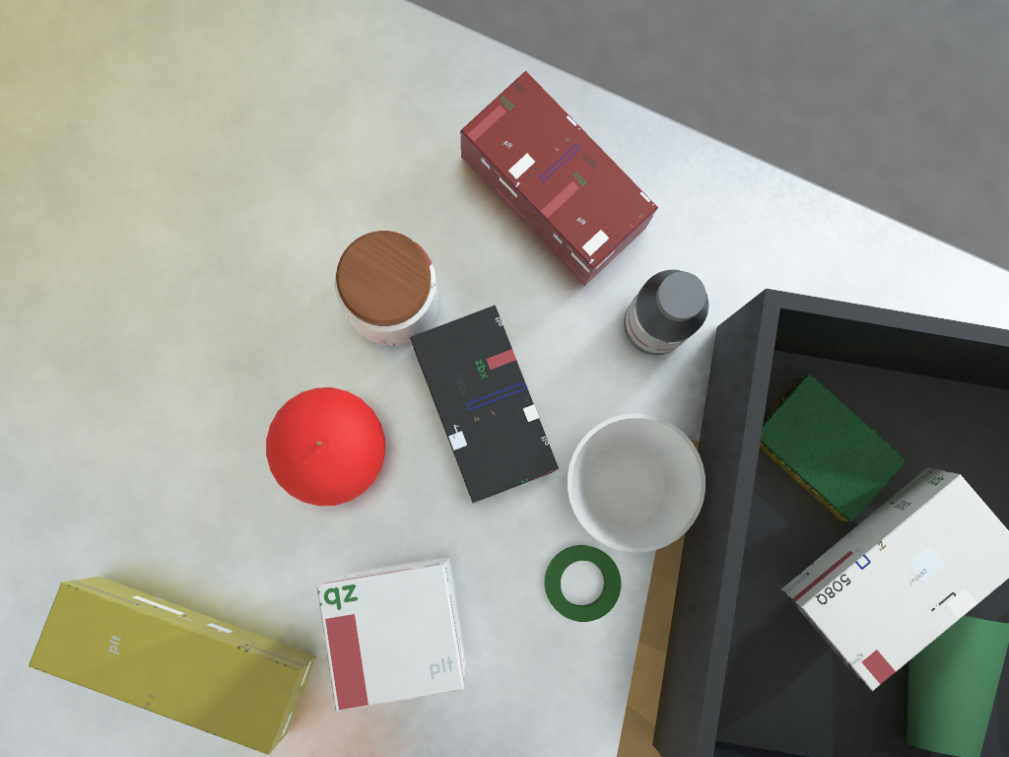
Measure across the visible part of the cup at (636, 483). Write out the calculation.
Physical span ≈ 9.0 cm
Edge pixels: (636, 414), (636, 551)
Apparent span = 551 - 414 = 137 px
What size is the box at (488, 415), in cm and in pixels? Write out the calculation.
Physical span ≈ 11.7 cm
Edge pixels: (452, 321), (515, 486)
Apparent span = sqrt((515 - 452)^2 + (486 - 321)^2) = 177 px
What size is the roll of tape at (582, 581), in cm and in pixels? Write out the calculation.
Physical span ≈ 5.2 cm
Edge pixels: (582, 545), (582, 621)
Apparent span = 621 - 545 = 76 px
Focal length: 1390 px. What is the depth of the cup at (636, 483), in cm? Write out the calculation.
Distance = focal length * physical span / apparent span = 1390 * 9.0 / 137 = 91.3 cm
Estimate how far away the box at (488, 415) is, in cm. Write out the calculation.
Distance = focal length * physical span / apparent span = 1390 * 11.7 / 177 = 91.9 cm
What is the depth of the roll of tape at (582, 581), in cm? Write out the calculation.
Distance = focal length * physical span / apparent span = 1390 * 5.2 / 76 = 95.1 cm
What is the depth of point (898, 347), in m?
0.906
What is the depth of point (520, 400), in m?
0.924
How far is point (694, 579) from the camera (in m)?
0.920
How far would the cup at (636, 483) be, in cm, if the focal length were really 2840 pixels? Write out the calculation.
Distance = focal length * physical span / apparent span = 2840 * 9.0 / 137 = 186.6 cm
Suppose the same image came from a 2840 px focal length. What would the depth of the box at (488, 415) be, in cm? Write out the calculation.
Distance = focal length * physical span / apparent span = 2840 * 11.7 / 177 = 187.7 cm
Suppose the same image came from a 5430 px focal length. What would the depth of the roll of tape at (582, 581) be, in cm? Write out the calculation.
Distance = focal length * physical span / apparent span = 5430 * 5.2 / 76 = 371.5 cm
